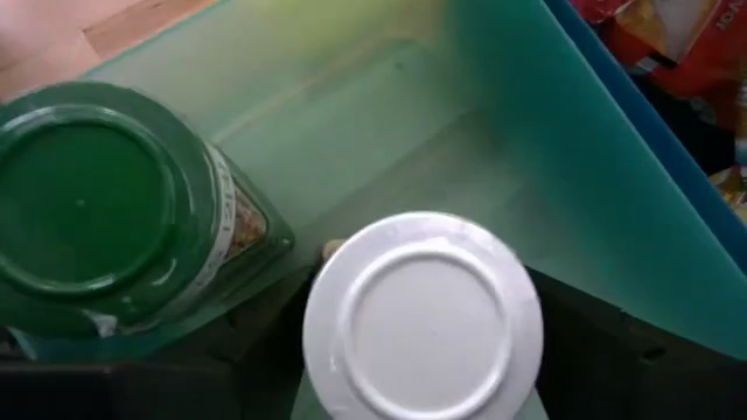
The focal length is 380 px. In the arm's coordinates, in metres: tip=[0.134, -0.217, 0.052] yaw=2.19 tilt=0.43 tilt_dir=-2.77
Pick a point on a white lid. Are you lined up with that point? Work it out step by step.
White lid: pixel (423, 315)
Where the gripper would land: (411, 279)
Offset right in the image: about -0.005 m (measured parallel to the ground, though from here the point appears right of the landing spot)
Offset up in the image: about -0.002 m
Image right, in the arm's axes = (cos(yaw), sin(yaw)) = (cos(2.19), sin(2.19)) = (-0.580, 0.814)
Image up, in the arm's axes = (-sin(yaw), cos(yaw)) = (-0.814, -0.580)
Move = offset right * image right + offset up * image up = -0.005 * (-0.580, 0.814) + (-0.002) * (-0.814, -0.580) = (0.005, -0.003) m
New position = tip + move = (0.134, -0.217) + (0.005, -0.003) = (0.139, -0.220) m
Distance to move = sqrt(0.005^2 + (-0.003)^2) = 0.006 m
Lined up (within 0.02 m)? 0.006 < 0.02, so yes
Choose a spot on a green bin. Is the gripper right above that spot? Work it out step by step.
Green bin: pixel (385, 128)
Where the gripper would land: (411, 279)
Offset right in the image: about 0.002 m
Offset up in the image: about 0.065 m
Image right, in the arm's axes = (cos(yaw), sin(yaw)) = (cos(2.19), sin(2.19)) = (-0.580, 0.814)
Image up, in the arm's axes = (-sin(yaw), cos(yaw)) = (-0.814, -0.580)
Move = offset right * image right + offset up * image up = 0.002 * (-0.580, 0.814) + 0.065 * (-0.814, -0.580) = (-0.054, -0.036) m
New position = tip + move = (0.134, -0.217) + (-0.054, -0.036) = (0.080, -0.253) m
Distance to move = sqrt((-0.054)^2 + (-0.036)^2) = 0.065 m
Lined up (within 0.02 m)? 0.065 >= 0.02, so no
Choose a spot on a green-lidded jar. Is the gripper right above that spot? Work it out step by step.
Green-lidded jar: pixel (99, 200)
Where the gripper would land: (411, 279)
Offset right in the image: about -0.062 m
Offset up in the image: about 0.018 m
Image right, in the arm's axes = (cos(yaw), sin(yaw)) = (cos(2.19), sin(2.19)) = (-0.580, 0.814)
Image up, in the arm's axes = (-sin(yaw), cos(yaw)) = (-0.814, -0.580)
Move = offset right * image right + offset up * image up = -0.062 * (-0.580, 0.814) + 0.018 * (-0.814, -0.580) = (0.021, -0.061) m
New position = tip + move = (0.134, -0.217) + (0.021, -0.061) = (0.155, -0.278) m
Distance to move = sqrt(0.021^2 + (-0.061)^2) = 0.065 m
Lined up (within 0.02 m)? 0.065 >= 0.02, so no
